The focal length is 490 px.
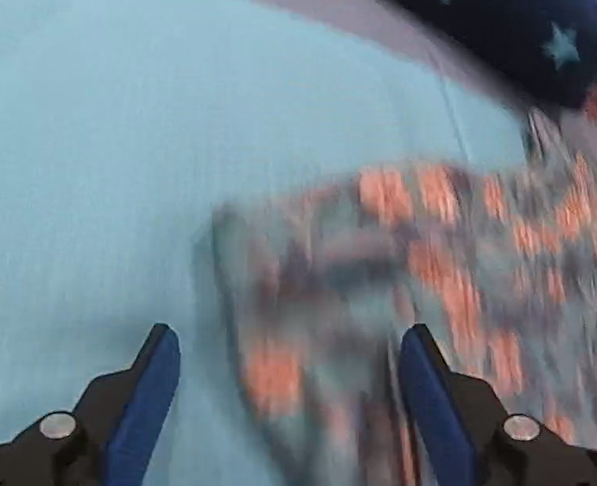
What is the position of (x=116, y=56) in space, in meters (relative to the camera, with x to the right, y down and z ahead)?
(-0.069, -0.070, 0.164)

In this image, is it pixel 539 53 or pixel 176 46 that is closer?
pixel 176 46

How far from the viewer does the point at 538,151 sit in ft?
0.815

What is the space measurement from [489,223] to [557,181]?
8.1 centimetres

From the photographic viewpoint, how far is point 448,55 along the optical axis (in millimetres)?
276

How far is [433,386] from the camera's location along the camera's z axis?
0.328ft

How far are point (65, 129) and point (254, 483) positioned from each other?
12.2 cm

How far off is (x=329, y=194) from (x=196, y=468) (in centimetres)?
9.3

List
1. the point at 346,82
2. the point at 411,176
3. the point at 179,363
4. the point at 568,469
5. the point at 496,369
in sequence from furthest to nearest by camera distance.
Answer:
the point at 346,82 → the point at 411,176 → the point at 496,369 → the point at 179,363 → the point at 568,469

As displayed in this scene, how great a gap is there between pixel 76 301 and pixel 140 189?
0.041m

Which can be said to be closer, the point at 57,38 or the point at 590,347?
the point at 57,38

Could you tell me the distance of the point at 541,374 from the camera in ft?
0.550

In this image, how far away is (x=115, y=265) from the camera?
126mm

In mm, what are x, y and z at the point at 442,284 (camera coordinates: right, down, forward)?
(49, 15, 159)

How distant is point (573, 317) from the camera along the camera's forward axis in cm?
19.7

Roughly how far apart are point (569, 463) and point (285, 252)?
9.3cm

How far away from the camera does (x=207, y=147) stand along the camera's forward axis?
0.516ft

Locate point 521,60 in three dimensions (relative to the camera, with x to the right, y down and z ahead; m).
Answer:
(0.147, -0.117, 0.275)

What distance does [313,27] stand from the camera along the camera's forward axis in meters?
0.221

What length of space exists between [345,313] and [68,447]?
0.085 m

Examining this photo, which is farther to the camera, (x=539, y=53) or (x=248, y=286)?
(x=539, y=53)

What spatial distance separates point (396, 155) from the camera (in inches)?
7.66

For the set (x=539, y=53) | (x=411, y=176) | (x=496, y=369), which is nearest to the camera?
(x=496, y=369)
